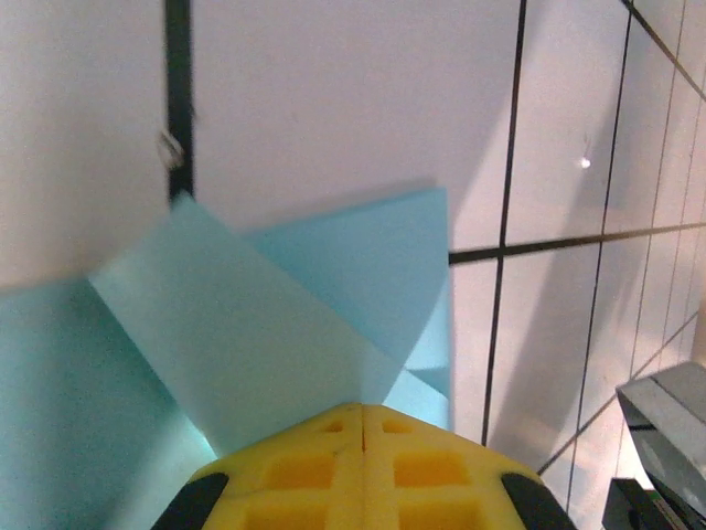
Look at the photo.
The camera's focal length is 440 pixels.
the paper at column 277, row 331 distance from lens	76 mm.
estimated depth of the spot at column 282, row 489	61 mm.
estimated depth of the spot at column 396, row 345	103 mm.
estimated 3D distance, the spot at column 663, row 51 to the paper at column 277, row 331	273 mm.
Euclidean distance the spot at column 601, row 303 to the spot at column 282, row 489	208 mm.
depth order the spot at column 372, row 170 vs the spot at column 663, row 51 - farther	The spot at column 663, row 51.
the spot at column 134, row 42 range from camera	56 mm.
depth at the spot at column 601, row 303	218 mm.
